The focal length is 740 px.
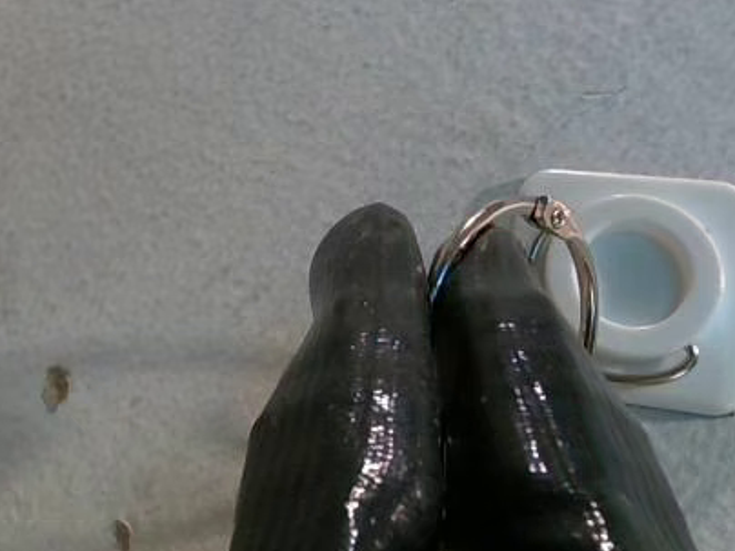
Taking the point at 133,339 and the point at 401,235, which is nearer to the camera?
the point at 401,235

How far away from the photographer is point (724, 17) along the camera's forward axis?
0.489 ft

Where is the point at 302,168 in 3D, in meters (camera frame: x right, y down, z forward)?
(-0.014, -0.024, 0.161)

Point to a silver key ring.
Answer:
(588, 282)

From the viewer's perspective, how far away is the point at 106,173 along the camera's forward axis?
6.78 inches

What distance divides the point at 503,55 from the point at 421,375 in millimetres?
109

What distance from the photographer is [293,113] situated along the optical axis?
16.6 centimetres

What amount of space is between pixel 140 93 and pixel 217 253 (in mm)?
48

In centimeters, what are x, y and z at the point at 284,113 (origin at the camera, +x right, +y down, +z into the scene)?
(-1.9, -3.7, 16.6)

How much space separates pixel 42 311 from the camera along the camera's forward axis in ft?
0.544

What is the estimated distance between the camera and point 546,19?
15.8 centimetres

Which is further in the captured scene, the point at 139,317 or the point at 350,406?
the point at 139,317

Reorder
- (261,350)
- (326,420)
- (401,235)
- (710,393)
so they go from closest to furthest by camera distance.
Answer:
1. (326,420)
2. (401,235)
3. (710,393)
4. (261,350)

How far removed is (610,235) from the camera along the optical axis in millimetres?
139

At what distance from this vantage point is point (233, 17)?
0.176 meters

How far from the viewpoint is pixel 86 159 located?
175 mm

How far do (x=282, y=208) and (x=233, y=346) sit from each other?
0.031 meters

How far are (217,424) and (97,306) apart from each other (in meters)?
0.040
